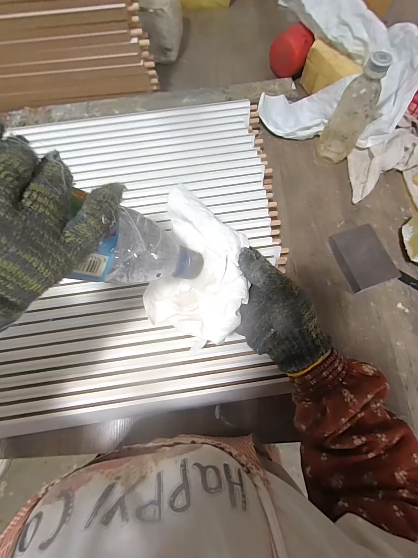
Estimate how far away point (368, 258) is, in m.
0.418
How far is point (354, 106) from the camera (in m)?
0.413
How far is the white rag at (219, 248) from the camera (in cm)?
29.2
